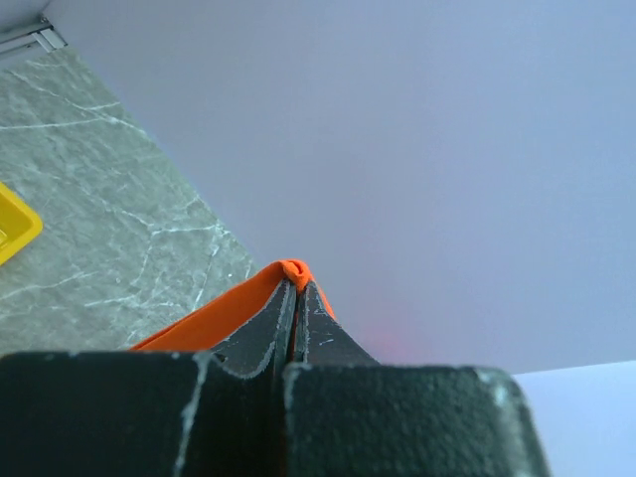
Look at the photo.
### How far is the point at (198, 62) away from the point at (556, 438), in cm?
~104.6 cm

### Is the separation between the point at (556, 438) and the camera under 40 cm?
No.

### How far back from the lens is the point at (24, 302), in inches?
Somewhere near 19.6 in.

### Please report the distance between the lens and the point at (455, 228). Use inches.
The camera is 29.8 in from the point at (455, 228).

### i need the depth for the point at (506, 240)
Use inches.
29.5 in.

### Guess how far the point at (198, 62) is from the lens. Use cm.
Estimated at 65.1 cm.

